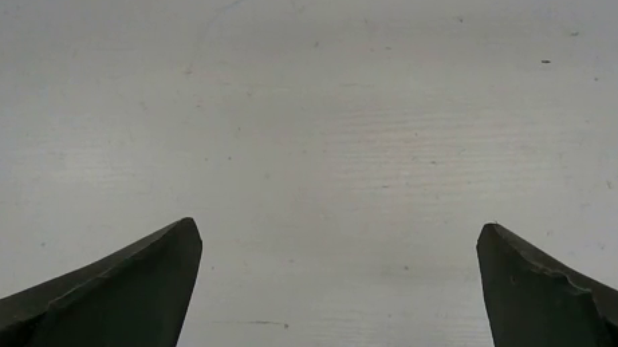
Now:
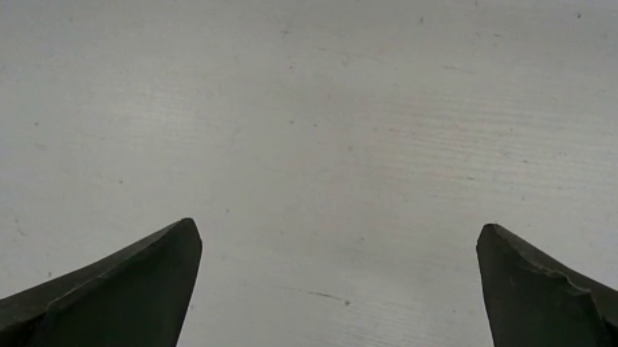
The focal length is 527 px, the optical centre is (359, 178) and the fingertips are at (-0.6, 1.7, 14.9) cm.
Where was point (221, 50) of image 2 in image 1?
[128, 98]
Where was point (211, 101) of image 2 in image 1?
[124, 150]
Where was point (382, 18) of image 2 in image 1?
[279, 46]
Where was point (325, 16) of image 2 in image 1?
[224, 52]
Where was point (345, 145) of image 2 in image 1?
[261, 173]
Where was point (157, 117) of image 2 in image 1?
[72, 174]
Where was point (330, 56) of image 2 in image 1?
[235, 90]
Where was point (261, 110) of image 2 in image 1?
[175, 151]
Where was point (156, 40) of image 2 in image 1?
[60, 98]
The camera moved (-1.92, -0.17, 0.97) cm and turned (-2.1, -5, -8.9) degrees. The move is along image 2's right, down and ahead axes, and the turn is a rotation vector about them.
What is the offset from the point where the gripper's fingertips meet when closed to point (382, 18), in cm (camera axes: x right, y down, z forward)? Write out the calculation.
Match in image 1: (279, 46)
Lens distortion: small
Corrected for the turn = (279, 46) rotated by (2.1, 5, 8.9) degrees = (348, 19)
Parallax in x = 348 - 382 = -34 px
Pixels from centre = 348 - 359 = -11 px
Depth = (focal length × move right - pixels from centre × move ahead) / parallax = (527 × (-1.92) - (-11) × 0.97) / (-34) = (-1011.84 - (-10.67)) / (-34) = -1001.17 / (-34) = 29.4 cm
Right of the camera = (x - centre x) × depth / focal length = (382 - 359) × 29.4 / 527 = 1.3 cm
Down from the camera = (y - centre y) × depth / focal length = (18 - 178) × 29.4 / 527 = -8.9 cm
From the fingertips = (right, down, depth) - fingertips = (1.3, -8.9, 29.4) - (-0.6, 1.7, 14.9) = (1.9, -10.6, 14.5) cm
Between the fingers? no
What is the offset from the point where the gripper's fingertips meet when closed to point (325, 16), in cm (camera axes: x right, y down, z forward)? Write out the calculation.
Match in image 1: (224, 52)
Lens distortion: small
Corrected for the turn = (224, 52) rotated by (2.1, 5, 8.9) degrees = (293, 18)
Parallax in x = 293 - 325 = -32 px
Pixels from centre = 293 - 359 = -66 px
Depth = (focal length × move right - pixels from centre × move ahead) / parallax = (527 × (-1.92) - (-66) × 0.97) / (-32) = (-1011.84 - (-64.02)) / (-32) = -947.82 / (-32) = 29.6 cm
Right of the camera = (x - centre x) × depth / focal length = (325 - 359) × 29.6 / 527 = -1.9 cm
Down from the camera = (y - centre y) × depth / focal length = (16 - 178) × 29.6 / 527 = -9.1 cm
From the fingertips = (right, down, depth) - fingertips = (-1.9, -9.1, 29.6) - (-0.6, 1.7, 14.9) = (-1.3, -10.8, 14.7) cm
Between the fingers? no
